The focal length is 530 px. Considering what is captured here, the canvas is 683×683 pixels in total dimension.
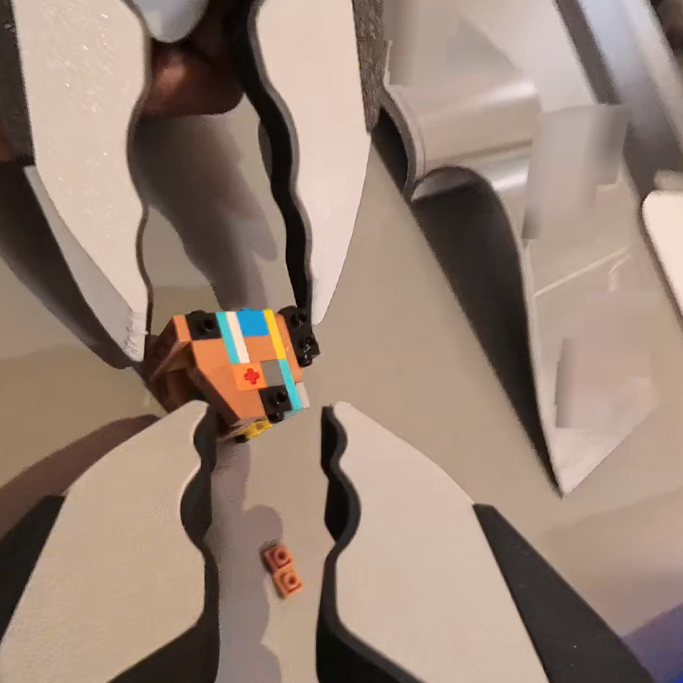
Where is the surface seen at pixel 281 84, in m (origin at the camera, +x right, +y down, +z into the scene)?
(-0.017, -0.062, 0.146)

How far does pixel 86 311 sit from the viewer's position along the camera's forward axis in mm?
164

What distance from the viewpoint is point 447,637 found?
0.220 feet

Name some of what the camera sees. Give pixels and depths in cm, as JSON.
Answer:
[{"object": "small brown two-stud plate", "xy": [282, 571], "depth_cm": 16.1}]

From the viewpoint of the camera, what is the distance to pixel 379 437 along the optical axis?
0.371ft

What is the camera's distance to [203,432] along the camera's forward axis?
0.379 ft

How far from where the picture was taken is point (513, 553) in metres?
0.084

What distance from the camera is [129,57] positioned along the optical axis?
128mm

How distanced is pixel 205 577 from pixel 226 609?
93mm

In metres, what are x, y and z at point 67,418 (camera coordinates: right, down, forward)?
(-0.082, 0.023, 0.146)

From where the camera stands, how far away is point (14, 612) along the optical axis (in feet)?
0.201

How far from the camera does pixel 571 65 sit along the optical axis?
46.6cm
